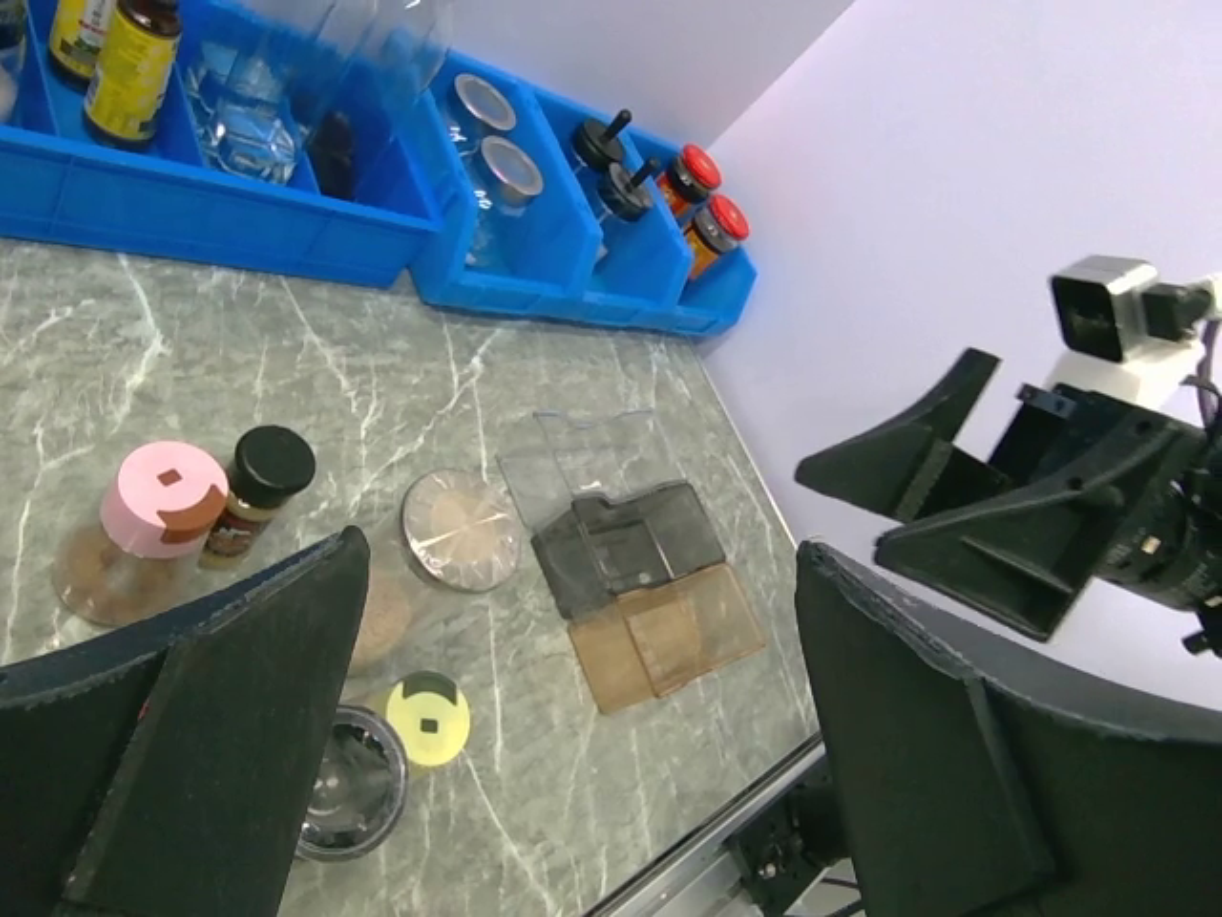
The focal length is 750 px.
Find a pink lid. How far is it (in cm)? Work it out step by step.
Position in the image: (163, 501)
Edges: (138, 554), (193, 445)
Apparent size = √((193 - 138)² + (554 - 445)²) = 122 px
Real size ≈ 5.6 cm
Depth = focal length · real size / apparent size = 750 · 5.6 / 122 = 34.4 cm
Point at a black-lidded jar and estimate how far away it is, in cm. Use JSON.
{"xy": [273, 467], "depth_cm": 38.3}
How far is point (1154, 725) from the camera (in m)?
0.06
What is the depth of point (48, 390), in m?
0.43
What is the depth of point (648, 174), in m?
0.83
